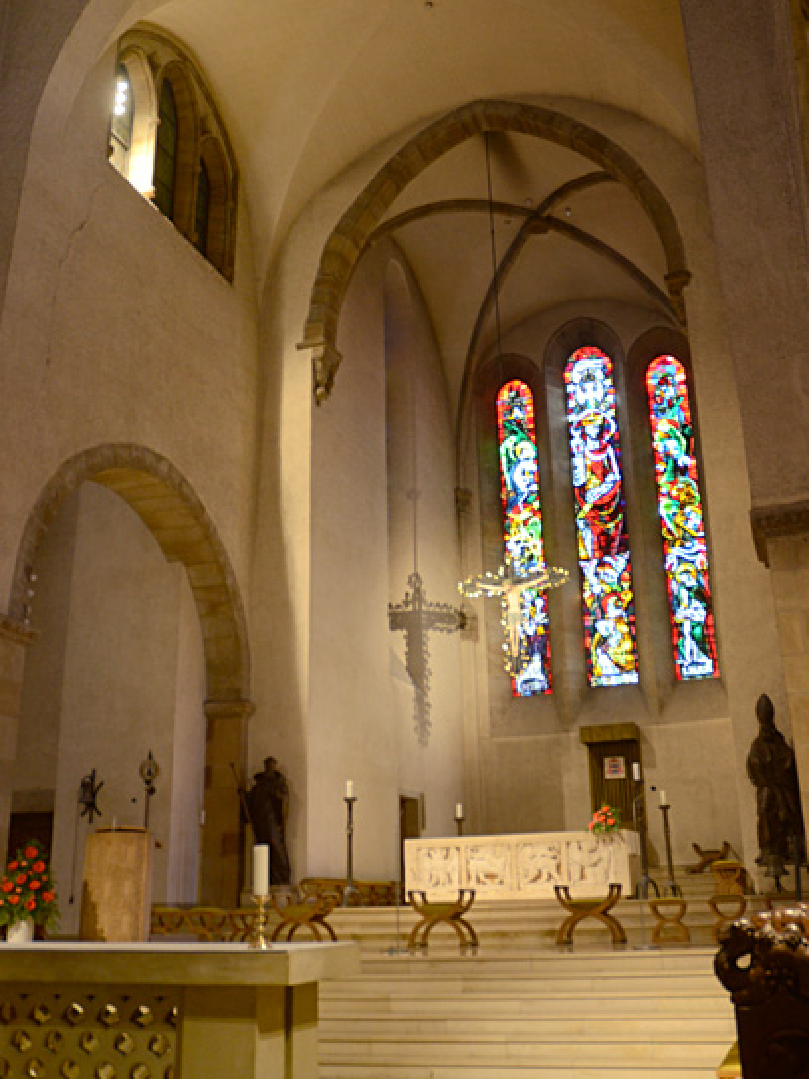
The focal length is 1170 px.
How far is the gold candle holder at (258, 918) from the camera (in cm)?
478.1
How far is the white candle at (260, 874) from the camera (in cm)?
476.2
